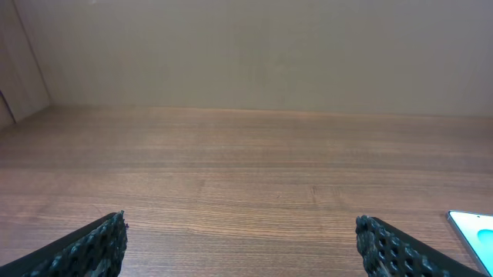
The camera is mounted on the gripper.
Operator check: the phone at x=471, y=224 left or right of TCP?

right

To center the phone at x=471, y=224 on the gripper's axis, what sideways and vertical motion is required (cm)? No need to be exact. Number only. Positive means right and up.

28, -16

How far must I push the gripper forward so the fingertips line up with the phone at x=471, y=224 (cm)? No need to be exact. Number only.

16

